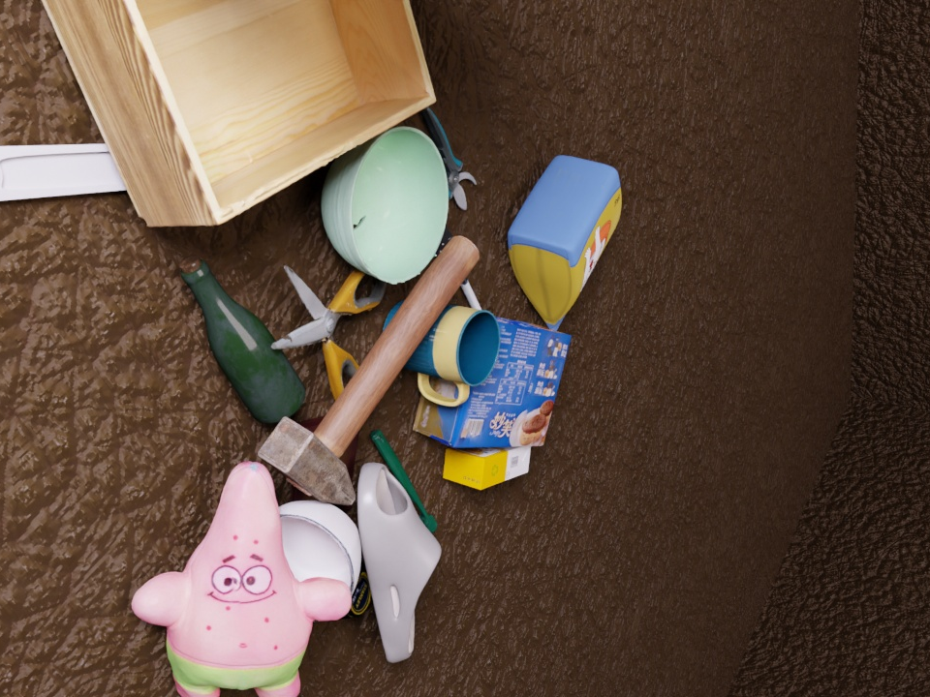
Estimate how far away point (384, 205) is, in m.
0.834
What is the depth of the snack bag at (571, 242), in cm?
120.5
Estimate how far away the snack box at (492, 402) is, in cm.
110.9
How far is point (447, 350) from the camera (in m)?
0.941
